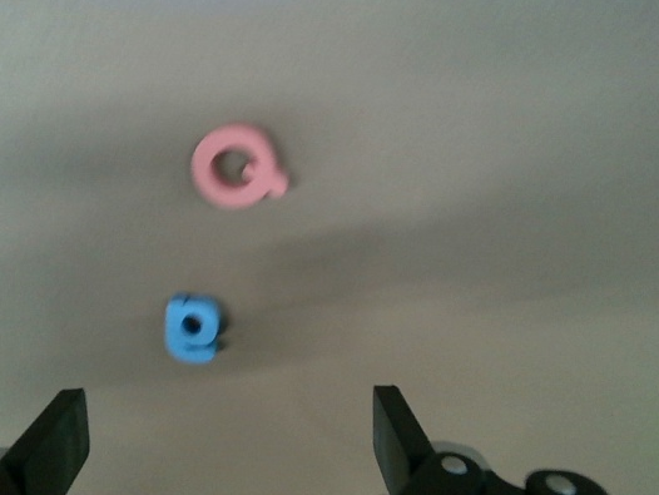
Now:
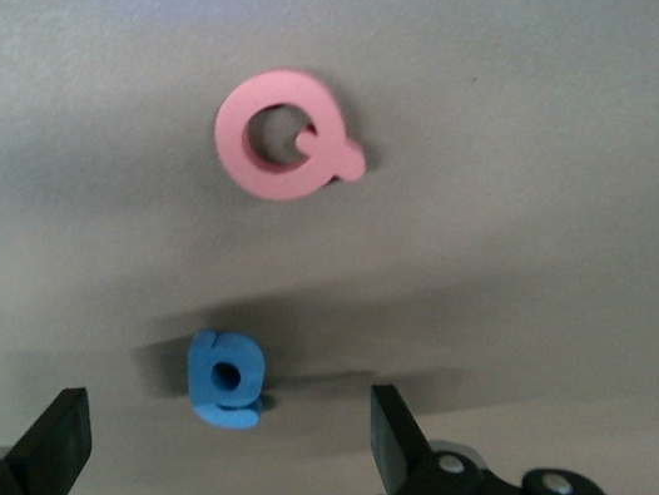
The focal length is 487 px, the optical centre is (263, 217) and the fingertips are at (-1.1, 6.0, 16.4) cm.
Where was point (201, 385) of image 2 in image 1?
[173, 332]
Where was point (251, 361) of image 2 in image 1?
[210, 314]
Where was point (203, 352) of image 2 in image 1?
[176, 309]
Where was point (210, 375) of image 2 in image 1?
[180, 325]
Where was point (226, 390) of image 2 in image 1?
[191, 335]
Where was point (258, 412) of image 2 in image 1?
[215, 350]
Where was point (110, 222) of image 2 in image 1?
[106, 215]
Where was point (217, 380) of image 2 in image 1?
[185, 328]
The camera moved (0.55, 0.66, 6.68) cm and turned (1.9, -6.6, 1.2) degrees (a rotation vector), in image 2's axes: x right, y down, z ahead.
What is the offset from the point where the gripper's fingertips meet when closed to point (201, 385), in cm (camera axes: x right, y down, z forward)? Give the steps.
Match in image 1: (173, 332)
Lens distortion: small
Corrected for the turn = (173, 332) rotated by (-1.9, 6.6, -1.2) degrees = (232, 349)
Shift in y = 349 − 385 = -36 px
Pixels from centre = 349 − 217 = 132 px
Depth = (focal length × move down − pixels from centre × move ahead) / shift = (487 × 0.66 − 132 × 6.68) / (-36) = (321.42 − 881.76) / (-36) = -560.34 / (-36) = 15.6 cm
Right of the camera = (x − centre x) × depth / focal length = (201 − 263) × 15.6 / 487 = -2.0 cm
Down from the camera = (y − centre y) × depth / focal length = (385 − 217) × 15.6 / 487 = 5.4 cm
From the fingertips = (right, down, depth) − fingertips = (-2.0, 5.4, 15.6) − (-1.1, 6.0, 16.4) = (-0.9, -0.6, -0.8) cm
Between the fingers? yes
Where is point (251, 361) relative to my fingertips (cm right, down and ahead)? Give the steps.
Match in image 1: (210, 314)
Lens distortion: small
Corrected for the turn = (210, 314) rotated by (-1.9, 6.6, -1.2) degrees = (268, 331)
Shift in y = 331 − 361 = -30 px
Pixels from centre = 331 − 217 = 114 px
Depth = (focal length × move down − pixels from centre × move ahead) / shift = (487 × 0.66 − 114 × 6.68) / (-30) = (321.42 − 761.52) / (-30) = -440.1 / (-30) = 14.7 cm
Right of the camera = (x − centre x) × depth / focal length = (251 − 263) × 14.7 / 487 = -0.4 cm
Down from the camera = (y − centre y) × depth / focal length = (361 − 217) × 14.7 / 487 = 4.3 cm
From the fingertips = (right, down, depth) − fingertips = (-0.4, 4.3, 14.7) − (-1.1, 6.0, 16.4) = (0.7, -1.7, -1.7) cm
Between the fingers? maybe
